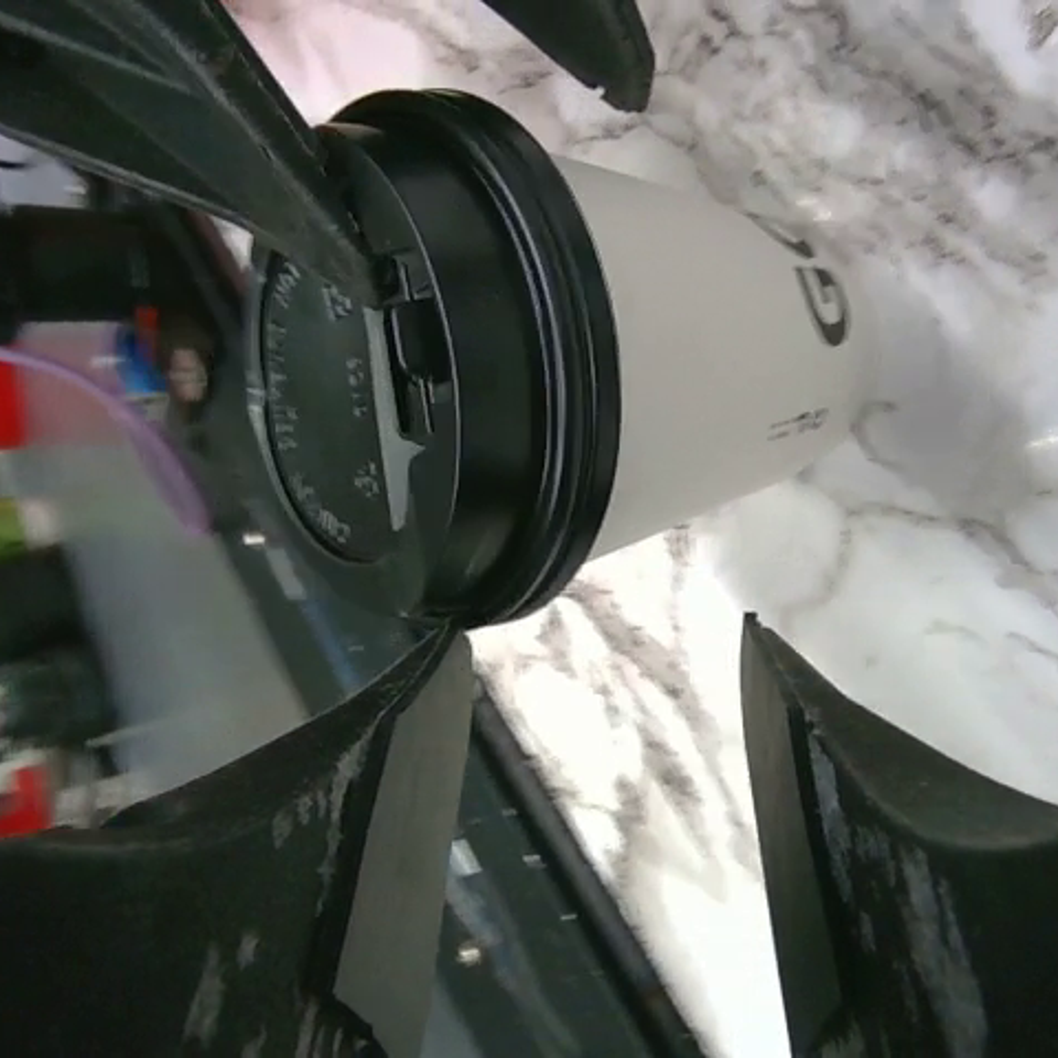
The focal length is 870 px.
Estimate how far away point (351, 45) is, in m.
0.324
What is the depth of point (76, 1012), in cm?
4.8
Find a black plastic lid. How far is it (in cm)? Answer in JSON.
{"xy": [439, 424], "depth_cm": 12.2}
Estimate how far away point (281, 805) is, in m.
0.076
